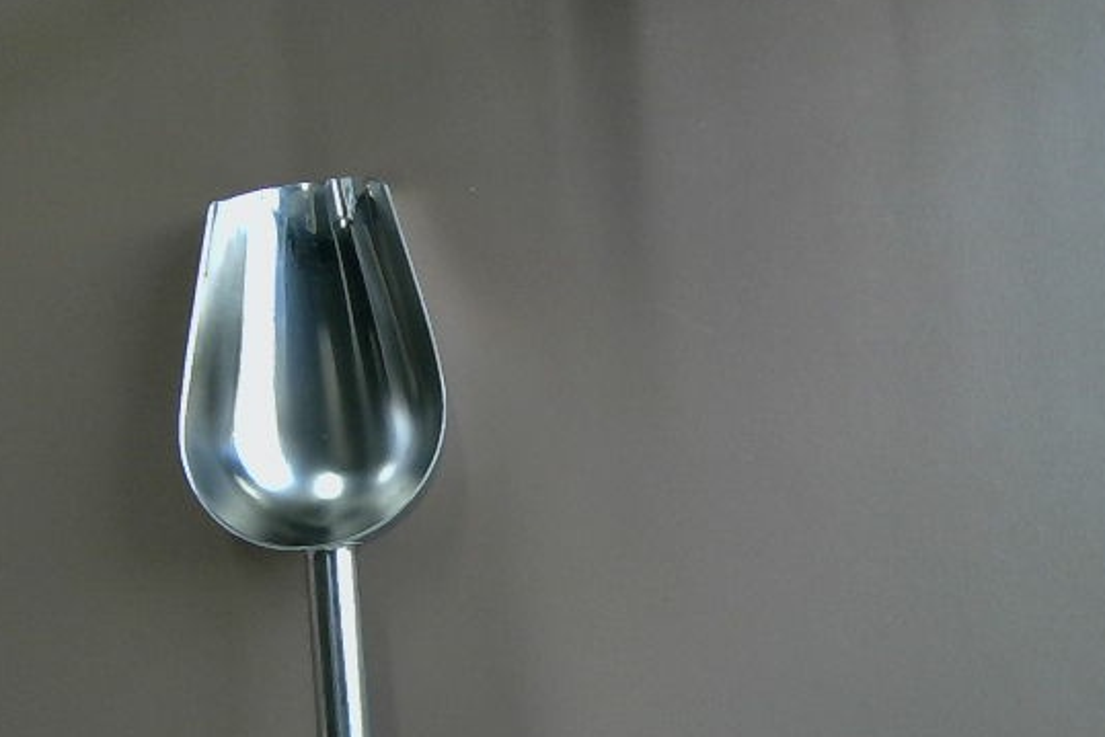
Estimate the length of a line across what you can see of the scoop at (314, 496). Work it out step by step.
Real size ≈ 7.6 cm
Opposite edges: (190, 483), (404, 507)
Size in pixels = √((404 − 190)² + (507 − 483)²) = 215 px
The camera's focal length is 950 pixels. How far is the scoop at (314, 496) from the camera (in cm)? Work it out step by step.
Distance = focal length × real size ÷ size in pixels = 950 × 7.6 ÷ 215 = 33.6 cm
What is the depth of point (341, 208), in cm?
36.4
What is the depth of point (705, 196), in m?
0.37
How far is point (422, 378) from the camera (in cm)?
34.6
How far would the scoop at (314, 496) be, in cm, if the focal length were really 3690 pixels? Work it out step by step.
Distance = focal length × real size ÷ size in pixels = 3690 × 7.6 ÷ 215 = 130.4 cm
